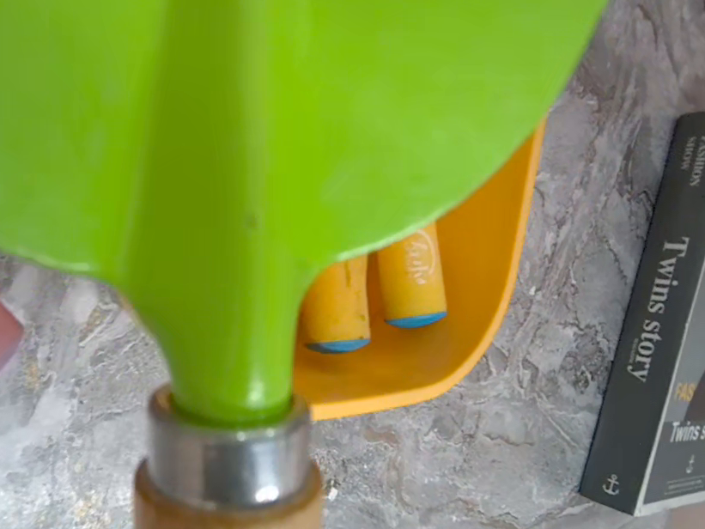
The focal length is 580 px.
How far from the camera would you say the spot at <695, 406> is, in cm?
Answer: 50.1 centimeters.
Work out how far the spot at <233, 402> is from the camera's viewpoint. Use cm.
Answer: 5.9 centimeters.
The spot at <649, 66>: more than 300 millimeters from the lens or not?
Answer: Yep.
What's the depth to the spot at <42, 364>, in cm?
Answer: 18.0 centimeters.
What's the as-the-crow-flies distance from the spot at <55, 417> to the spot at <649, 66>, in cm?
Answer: 41.9 centimeters.
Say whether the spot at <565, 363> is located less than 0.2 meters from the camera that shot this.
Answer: Nope.
